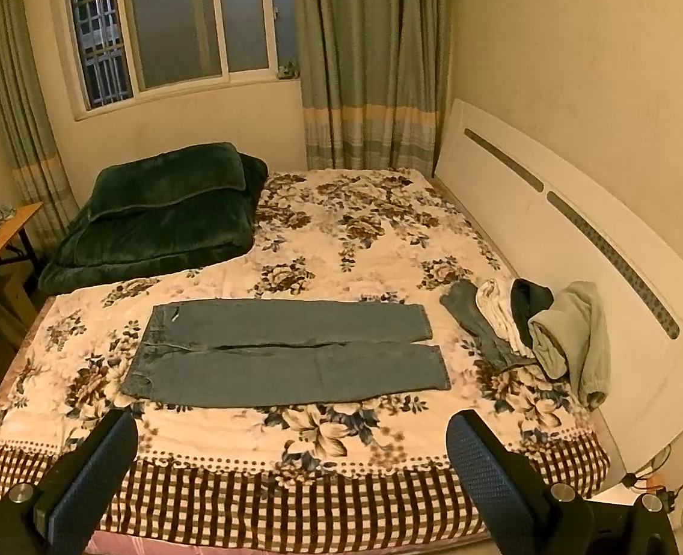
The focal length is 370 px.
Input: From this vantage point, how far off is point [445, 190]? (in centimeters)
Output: 188.2
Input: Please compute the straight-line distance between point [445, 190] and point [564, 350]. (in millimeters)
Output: 1209
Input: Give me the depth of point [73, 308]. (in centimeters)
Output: 106.5
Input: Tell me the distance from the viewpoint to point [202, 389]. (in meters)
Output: 0.846
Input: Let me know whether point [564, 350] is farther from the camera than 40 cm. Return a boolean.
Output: True
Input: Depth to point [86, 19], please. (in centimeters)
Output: 141.5
